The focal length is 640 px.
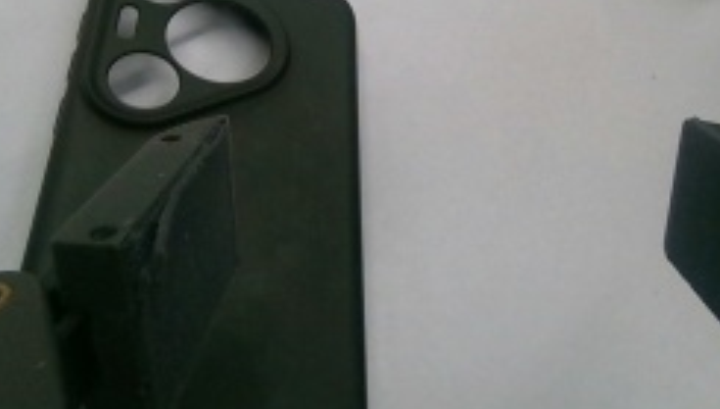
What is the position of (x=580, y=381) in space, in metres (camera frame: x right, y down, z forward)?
(0.063, 0.050, 0.185)

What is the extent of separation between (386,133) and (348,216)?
0.126 feet

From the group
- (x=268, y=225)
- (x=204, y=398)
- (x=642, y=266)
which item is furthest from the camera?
(x=642, y=266)

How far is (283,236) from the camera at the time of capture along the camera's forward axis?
0.164 m

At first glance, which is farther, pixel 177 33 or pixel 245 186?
pixel 177 33

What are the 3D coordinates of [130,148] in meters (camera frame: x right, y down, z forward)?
(-0.056, -0.014, 0.157)

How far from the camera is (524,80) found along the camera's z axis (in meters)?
0.230

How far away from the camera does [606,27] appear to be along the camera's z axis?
259 millimetres

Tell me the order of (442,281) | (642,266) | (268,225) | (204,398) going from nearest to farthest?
(204,398) → (268,225) → (442,281) → (642,266)

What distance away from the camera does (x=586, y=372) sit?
0.613 ft

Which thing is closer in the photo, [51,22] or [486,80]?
[51,22]

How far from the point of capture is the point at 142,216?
0.232 ft

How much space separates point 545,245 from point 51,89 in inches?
5.91

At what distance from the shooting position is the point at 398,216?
0.188 meters

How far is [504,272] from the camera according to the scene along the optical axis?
192 millimetres

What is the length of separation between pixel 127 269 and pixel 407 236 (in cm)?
12.5

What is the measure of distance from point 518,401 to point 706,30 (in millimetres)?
208

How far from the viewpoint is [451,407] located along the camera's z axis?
0.169 metres

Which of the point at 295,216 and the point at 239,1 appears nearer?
the point at 295,216

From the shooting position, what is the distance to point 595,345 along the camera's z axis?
19.2 centimetres

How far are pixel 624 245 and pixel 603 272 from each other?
0.015 m

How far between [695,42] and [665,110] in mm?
53

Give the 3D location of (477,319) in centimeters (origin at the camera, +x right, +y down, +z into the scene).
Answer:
(3.3, 3.2, 18.2)
